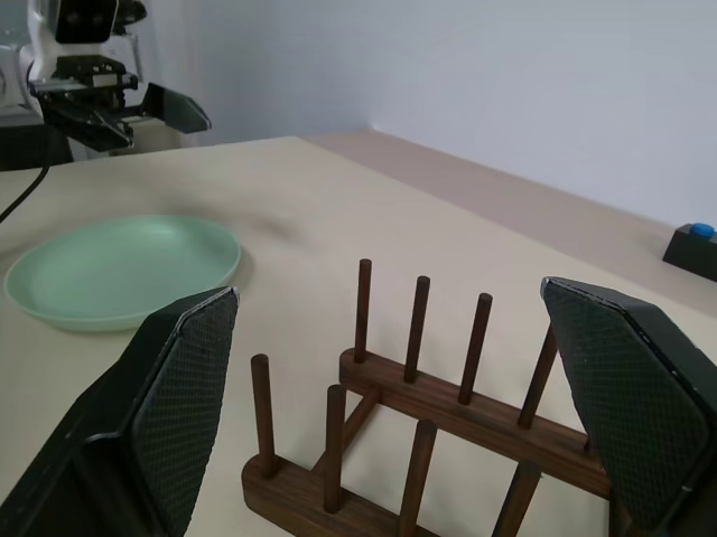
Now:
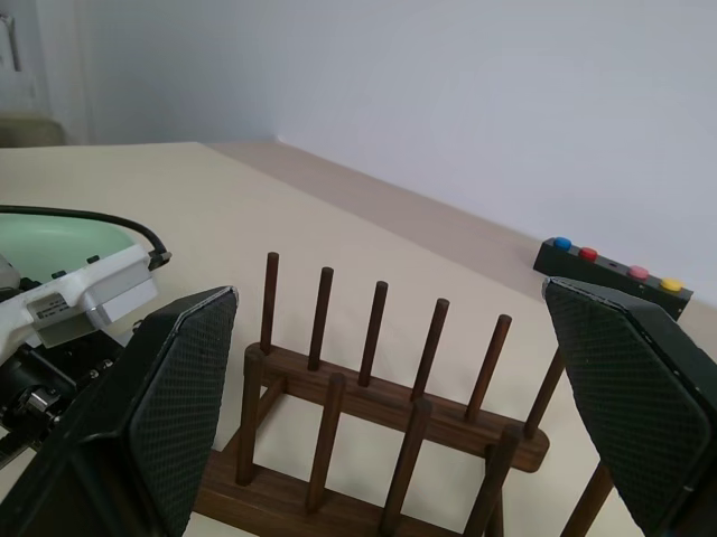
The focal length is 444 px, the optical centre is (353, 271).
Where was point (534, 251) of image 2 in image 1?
[666, 240]
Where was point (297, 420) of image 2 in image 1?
[390, 436]
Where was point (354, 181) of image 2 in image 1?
[453, 169]
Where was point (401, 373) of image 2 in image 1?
[507, 387]
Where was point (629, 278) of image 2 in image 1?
out of view
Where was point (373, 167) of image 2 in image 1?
[473, 152]
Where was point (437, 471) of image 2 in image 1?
[551, 510]
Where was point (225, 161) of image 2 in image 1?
[321, 154]
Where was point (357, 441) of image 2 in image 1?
[457, 466]
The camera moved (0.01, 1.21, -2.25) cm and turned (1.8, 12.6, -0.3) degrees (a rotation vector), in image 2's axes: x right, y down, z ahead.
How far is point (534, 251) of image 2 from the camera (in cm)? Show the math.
In image 1: (666, 240)
Lens distortion: small
With the camera's turn undone = (666, 240) rotated by (-1.8, -12.6, 0.3) degrees = (537, 258)
Parallax in y = 258 - 251 = 7 px, too small to triangulate
Depth ≈ 63.4 cm
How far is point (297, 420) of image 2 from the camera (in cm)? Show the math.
In image 1: (390, 436)
Lens distortion: small
With the camera's turn undone = (390, 436) rotated by (-1.8, -12.6, 0.3) degrees = (291, 453)
Parallax in y = 453 - 420 = 33 px
Pixels from centre = 453 - 271 = 182 px
Depth = (focal length * move down - pixels from centre * move ahead) / parallax = (444 * 1.21 - 182 * (-2.25)) / 33 = (537.24 - (-409.5)) / 33 = 946.74 / 33 = 28.7 cm
